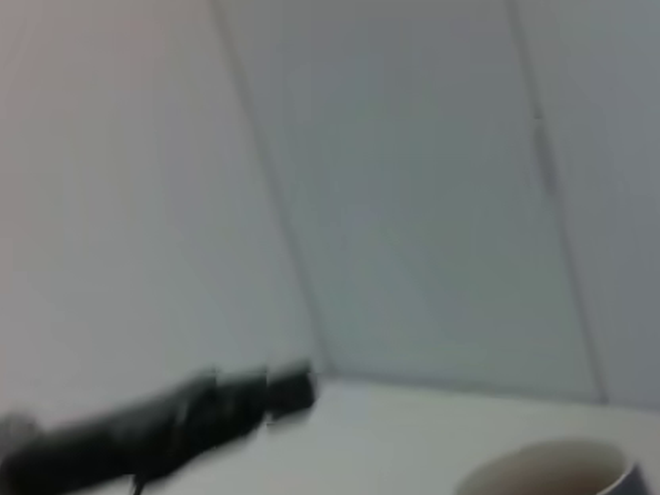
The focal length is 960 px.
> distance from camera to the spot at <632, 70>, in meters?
0.587
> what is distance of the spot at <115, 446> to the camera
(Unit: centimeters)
43.4
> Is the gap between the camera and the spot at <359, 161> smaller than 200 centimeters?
yes
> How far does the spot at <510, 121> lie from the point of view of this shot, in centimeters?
68.9
